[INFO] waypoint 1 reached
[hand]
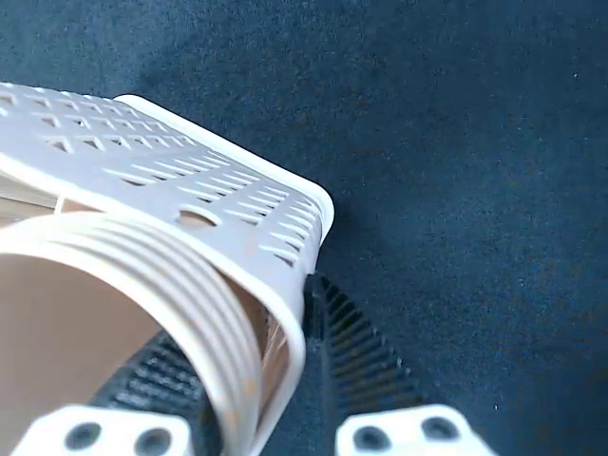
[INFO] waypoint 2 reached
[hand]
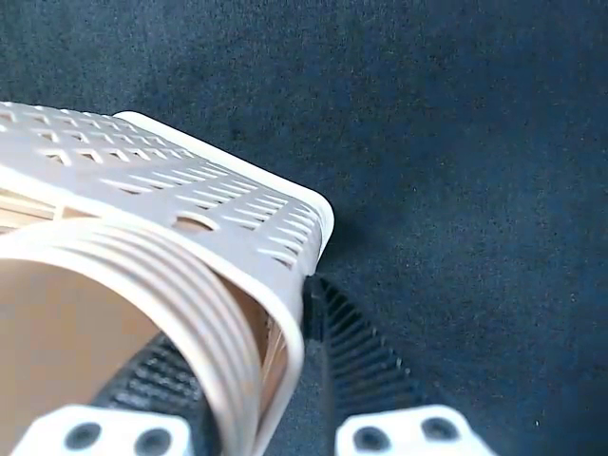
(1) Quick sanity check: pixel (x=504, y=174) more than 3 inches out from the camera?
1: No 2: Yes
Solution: 2: Yes
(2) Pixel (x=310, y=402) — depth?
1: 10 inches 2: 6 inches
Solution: 1: 10 inches
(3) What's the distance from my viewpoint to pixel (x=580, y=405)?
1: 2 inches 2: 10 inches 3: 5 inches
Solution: 2: 10 inches
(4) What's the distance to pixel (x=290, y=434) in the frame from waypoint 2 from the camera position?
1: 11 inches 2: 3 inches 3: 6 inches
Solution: 1: 11 inches
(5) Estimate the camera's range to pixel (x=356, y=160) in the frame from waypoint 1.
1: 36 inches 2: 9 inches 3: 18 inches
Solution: 2: 9 inches
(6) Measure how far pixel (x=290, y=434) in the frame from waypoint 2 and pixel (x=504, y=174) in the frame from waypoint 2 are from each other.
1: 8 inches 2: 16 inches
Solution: 1: 8 inches
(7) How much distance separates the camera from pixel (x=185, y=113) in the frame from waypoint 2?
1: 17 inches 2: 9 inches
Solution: 2: 9 inches
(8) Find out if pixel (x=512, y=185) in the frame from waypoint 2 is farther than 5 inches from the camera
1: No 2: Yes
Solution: 2: Yes
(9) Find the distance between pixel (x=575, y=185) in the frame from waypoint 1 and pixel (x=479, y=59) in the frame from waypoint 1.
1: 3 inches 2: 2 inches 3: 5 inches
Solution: 1: 3 inches
